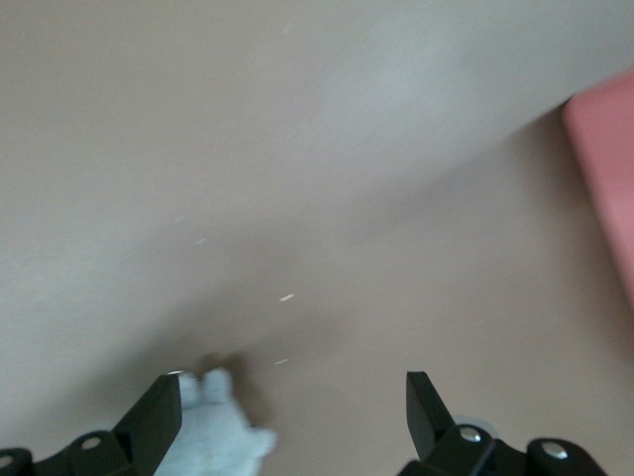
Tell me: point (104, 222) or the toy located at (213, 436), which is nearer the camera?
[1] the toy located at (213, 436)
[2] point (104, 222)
1
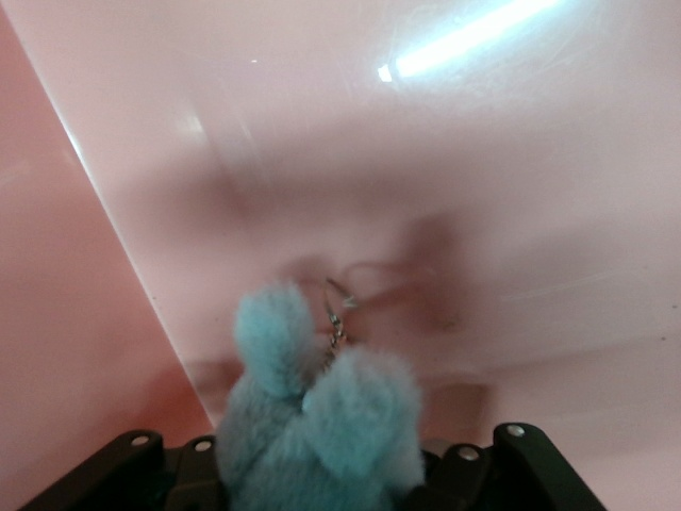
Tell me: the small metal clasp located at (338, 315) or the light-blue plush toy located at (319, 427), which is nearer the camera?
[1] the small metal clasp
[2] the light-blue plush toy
2
